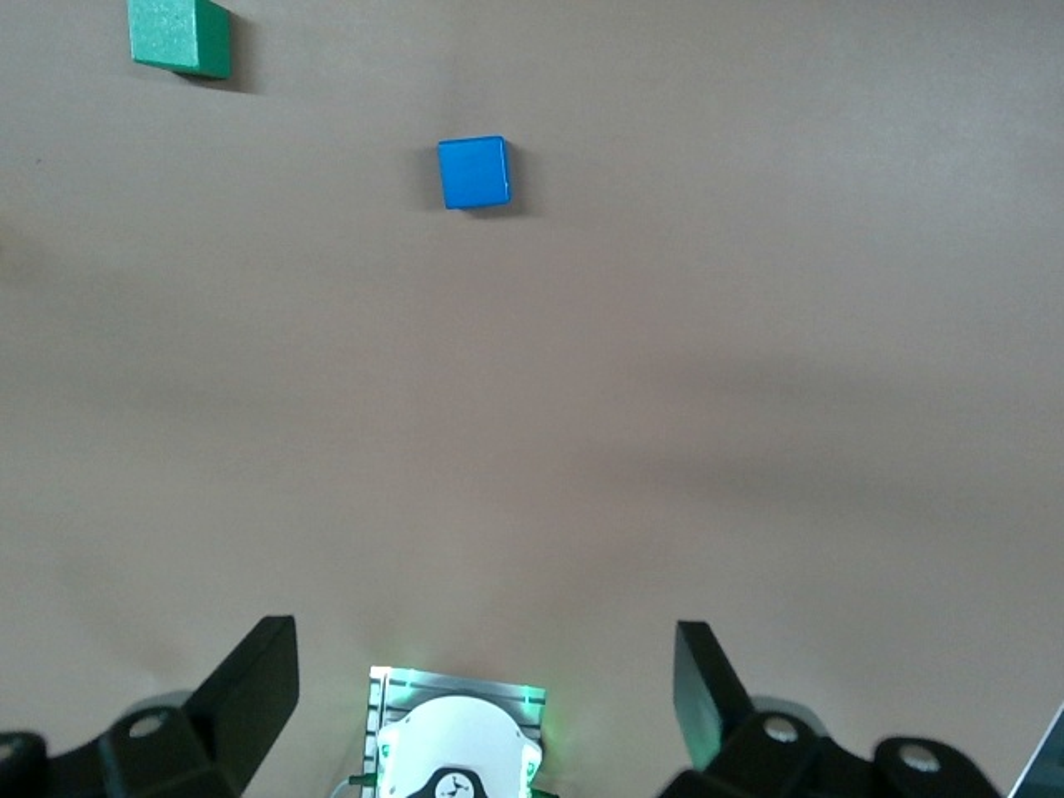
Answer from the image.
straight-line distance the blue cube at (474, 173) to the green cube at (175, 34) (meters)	0.232
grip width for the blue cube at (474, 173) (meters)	0.051
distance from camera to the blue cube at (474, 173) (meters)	0.488
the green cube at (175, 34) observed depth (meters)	0.455
